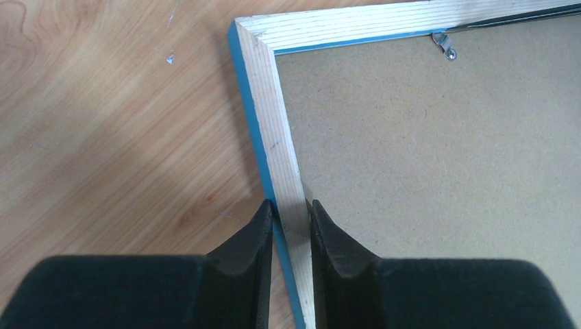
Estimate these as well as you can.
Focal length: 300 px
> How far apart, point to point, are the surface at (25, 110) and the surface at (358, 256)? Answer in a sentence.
Measured in 3D, the distance from the surface at (25, 110) to the surface at (358, 256) is 13.6 centimeters.
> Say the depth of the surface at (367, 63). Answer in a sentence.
Relative to the camera, the surface at (367, 63) sits at a depth of 15.8 centimeters.
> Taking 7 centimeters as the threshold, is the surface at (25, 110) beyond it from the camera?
Yes.
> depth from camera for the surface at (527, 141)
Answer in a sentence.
The camera sees the surface at (527, 141) at a depth of 20.5 centimeters.
